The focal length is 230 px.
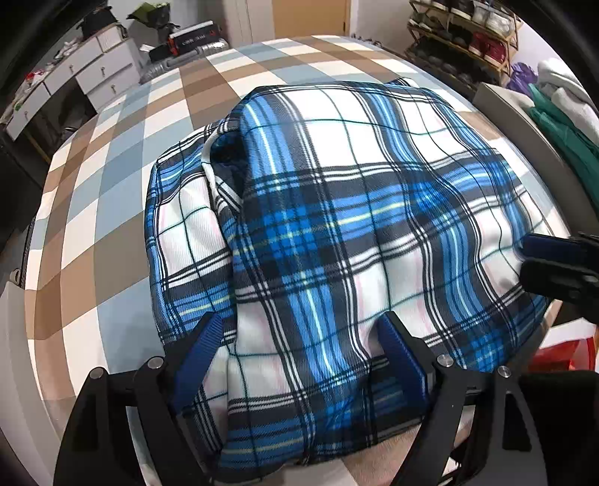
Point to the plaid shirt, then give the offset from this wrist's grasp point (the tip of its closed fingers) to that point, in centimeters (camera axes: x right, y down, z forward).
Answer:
[336, 224], offset (1.7, -4.9, -2.7)

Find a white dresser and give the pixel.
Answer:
(86, 75)

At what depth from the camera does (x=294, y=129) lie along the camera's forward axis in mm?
107

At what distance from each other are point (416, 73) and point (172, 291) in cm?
51.2

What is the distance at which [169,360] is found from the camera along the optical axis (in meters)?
0.069

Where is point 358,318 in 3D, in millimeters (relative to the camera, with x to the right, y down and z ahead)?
(27, 29, 102)

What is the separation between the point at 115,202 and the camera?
0.169m

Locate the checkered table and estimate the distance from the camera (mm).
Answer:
(112, 187), 178 mm

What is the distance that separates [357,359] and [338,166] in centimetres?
9.3

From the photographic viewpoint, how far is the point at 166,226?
124 mm

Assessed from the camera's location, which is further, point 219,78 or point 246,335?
point 219,78

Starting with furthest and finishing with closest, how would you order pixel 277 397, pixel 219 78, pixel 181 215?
pixel 219 78, pixel 181 215, pixel 277 397

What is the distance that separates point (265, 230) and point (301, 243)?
0.055 ft

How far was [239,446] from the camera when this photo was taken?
0.257 feet

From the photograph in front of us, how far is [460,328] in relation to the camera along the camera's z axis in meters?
0.105

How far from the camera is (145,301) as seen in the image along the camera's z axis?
0.425 feet

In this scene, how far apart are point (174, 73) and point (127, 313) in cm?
48.3

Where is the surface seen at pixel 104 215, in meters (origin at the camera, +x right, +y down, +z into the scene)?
(-0.188, -0.038, 0.163)

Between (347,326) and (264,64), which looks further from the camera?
(264,64)

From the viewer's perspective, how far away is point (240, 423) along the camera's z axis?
83 millimetres
